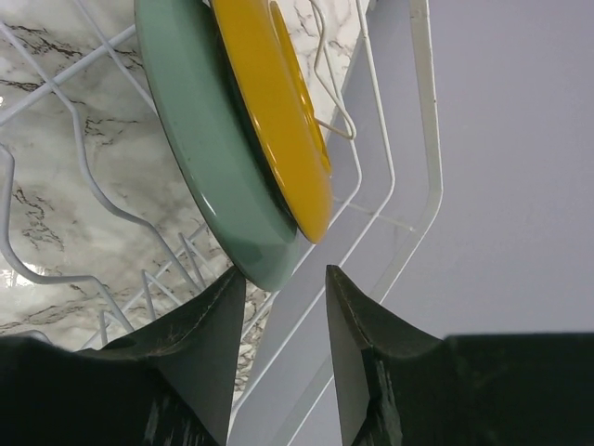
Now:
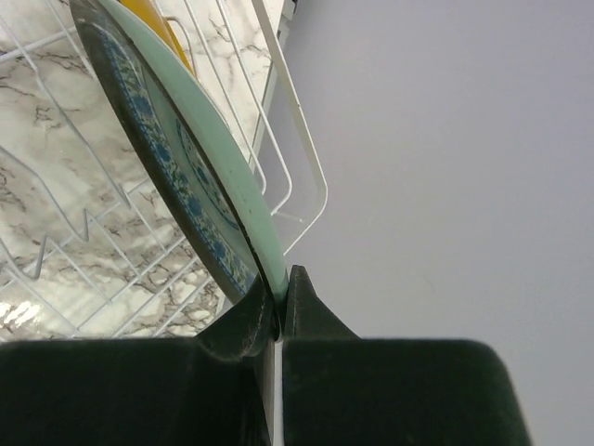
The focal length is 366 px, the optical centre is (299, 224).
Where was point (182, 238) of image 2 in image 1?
hidden
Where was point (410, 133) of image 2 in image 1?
[519, 173]
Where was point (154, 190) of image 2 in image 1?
hidden
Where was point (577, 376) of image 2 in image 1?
out of view
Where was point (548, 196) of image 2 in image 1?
out of view
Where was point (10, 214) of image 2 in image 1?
[46, 254]
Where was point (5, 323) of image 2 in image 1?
hidden
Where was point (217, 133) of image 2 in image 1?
moved
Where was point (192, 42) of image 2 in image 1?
hidden
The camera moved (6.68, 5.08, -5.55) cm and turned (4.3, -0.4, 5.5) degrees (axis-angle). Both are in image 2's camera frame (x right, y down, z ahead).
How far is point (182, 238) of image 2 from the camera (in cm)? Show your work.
Match in image 1: hidden, so can't triangulate
Depth ≈ 35.4 cm
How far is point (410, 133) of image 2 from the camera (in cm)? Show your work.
Match in image 1: (519, 173)
Lens distortion: small
Without the rotation = (519, 173) rotated by (-4.3, 0.4, -5.5) degrees = (516, 180)
Disparity in x = 516 - 410 = 106 px
Pixels from centre = 516 - 299 = 217 px
Depth = (focal length * move right - pixels from centre * move ahead) / disparity = (366 * 6.68 - 217 * (-5.55)) / 106 = (2444.88 - (-1204.35)) / 106 = 3649.23 / 106 = 34.4 cm
